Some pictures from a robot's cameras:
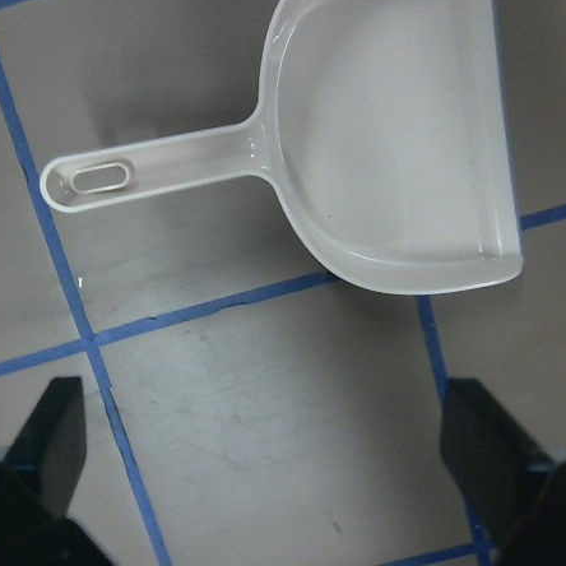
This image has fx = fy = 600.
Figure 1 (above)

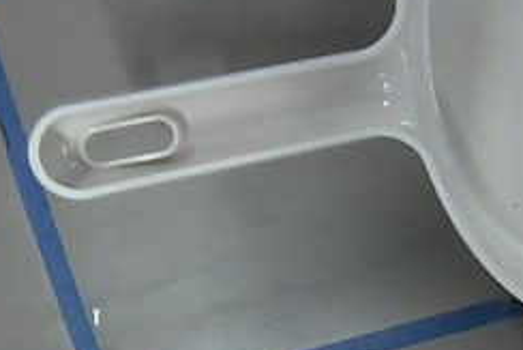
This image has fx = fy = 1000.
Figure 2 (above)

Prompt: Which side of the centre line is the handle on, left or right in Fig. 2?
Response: Left.

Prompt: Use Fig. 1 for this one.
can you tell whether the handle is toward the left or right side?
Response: Left.

